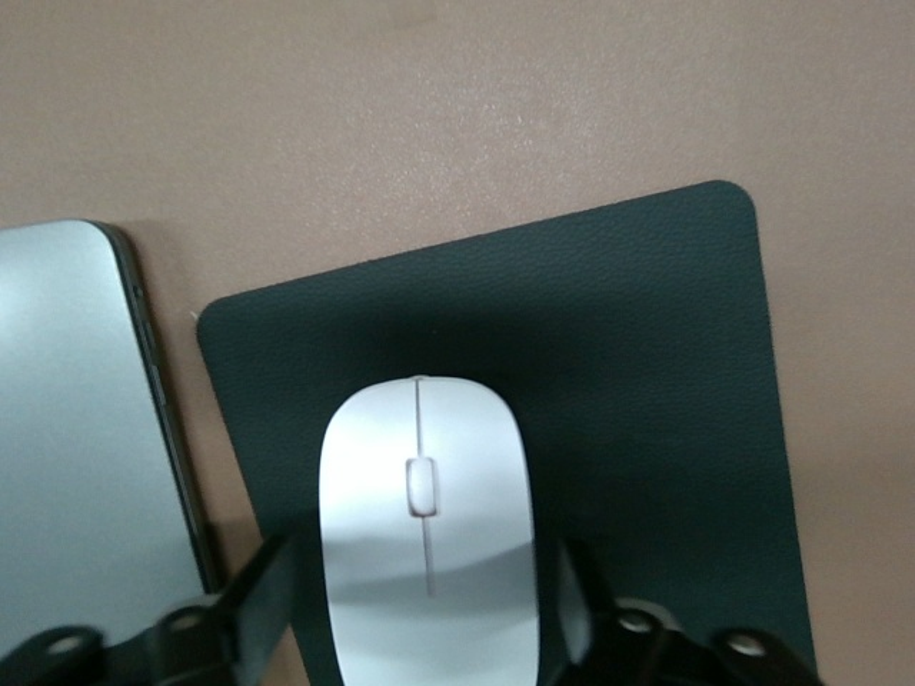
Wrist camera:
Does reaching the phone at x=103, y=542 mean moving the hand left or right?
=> left
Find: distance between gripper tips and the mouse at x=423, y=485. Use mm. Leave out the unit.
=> 30
